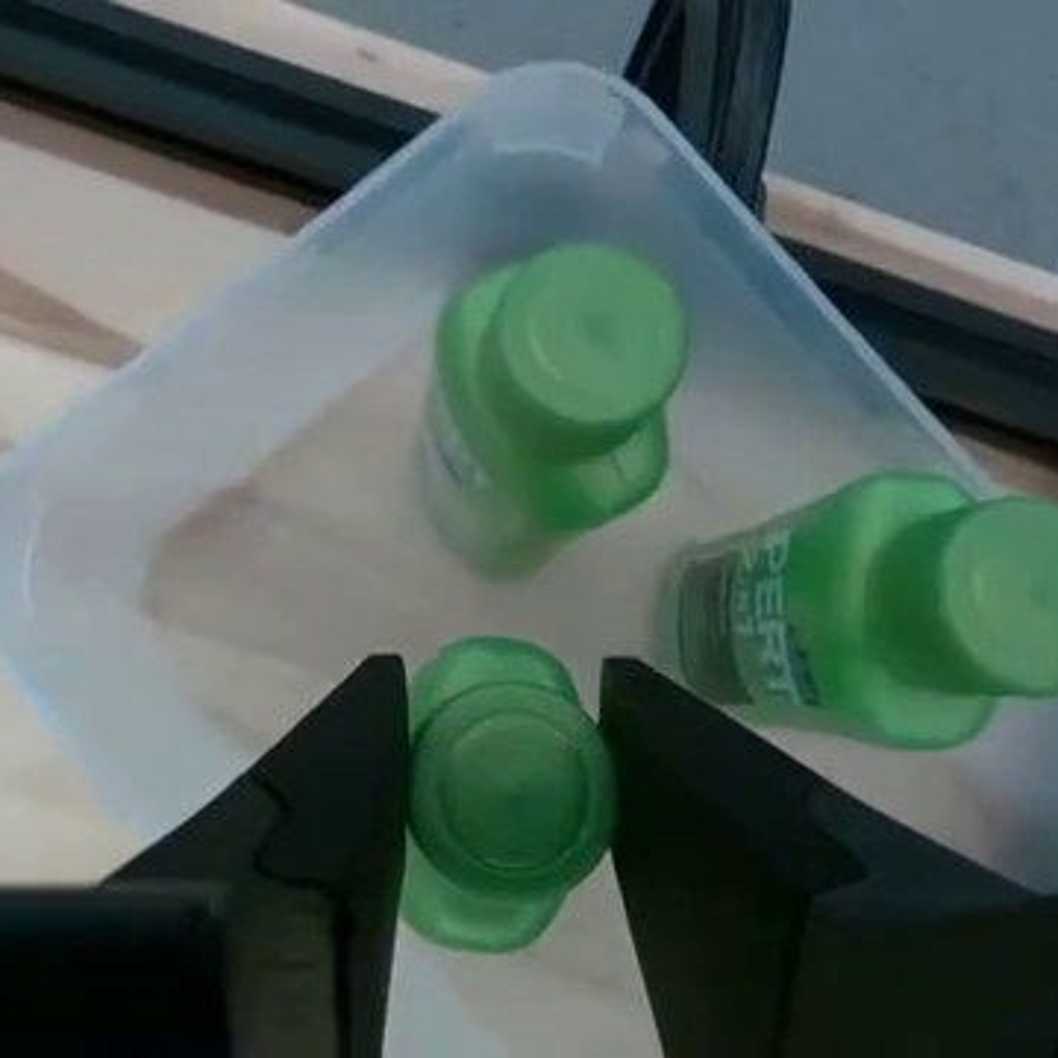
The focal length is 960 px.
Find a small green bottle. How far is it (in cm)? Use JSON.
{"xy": [515, 783], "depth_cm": 8.8}
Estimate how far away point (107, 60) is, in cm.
19.6
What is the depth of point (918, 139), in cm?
114.8
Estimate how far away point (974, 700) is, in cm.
11.5
